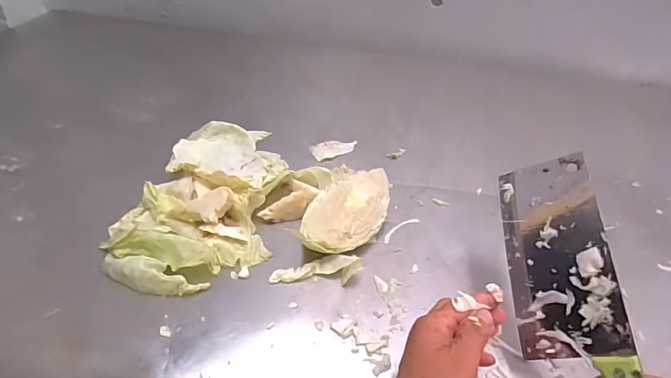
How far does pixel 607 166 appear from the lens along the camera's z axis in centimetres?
63.6

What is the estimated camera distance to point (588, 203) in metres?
0.378

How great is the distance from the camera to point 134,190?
55.4 centimetres

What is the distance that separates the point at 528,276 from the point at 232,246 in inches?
11.95

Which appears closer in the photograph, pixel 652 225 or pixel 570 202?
pixel 570 202

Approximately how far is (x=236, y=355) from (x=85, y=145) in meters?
0.438

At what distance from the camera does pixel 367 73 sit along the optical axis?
858 millimetres

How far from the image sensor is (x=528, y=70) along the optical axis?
0.902 m

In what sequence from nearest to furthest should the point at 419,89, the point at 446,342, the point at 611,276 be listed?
1. the point at 446,342
2. the point at 611,276
3. the point at 419,89

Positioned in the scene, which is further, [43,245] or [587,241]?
[43,245]

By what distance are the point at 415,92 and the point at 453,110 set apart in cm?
9.1

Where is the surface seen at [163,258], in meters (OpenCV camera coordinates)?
(-0.174, 0.071, 0.435)

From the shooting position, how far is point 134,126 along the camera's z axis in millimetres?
690

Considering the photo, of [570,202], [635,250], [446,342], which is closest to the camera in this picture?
[446,342]

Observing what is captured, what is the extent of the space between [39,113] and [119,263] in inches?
15.44

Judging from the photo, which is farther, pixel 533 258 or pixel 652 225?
pixel 652 225

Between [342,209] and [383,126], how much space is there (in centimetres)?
28.0

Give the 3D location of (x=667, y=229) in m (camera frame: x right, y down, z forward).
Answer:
(0.415, 0.051, 0.537)

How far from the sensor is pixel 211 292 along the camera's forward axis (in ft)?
1.417

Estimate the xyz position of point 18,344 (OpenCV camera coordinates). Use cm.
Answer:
(-27.9, 13.7, 37.8)

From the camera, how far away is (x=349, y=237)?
0.462 m

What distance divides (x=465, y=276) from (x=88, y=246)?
41.5 cm

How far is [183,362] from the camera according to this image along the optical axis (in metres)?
0.371
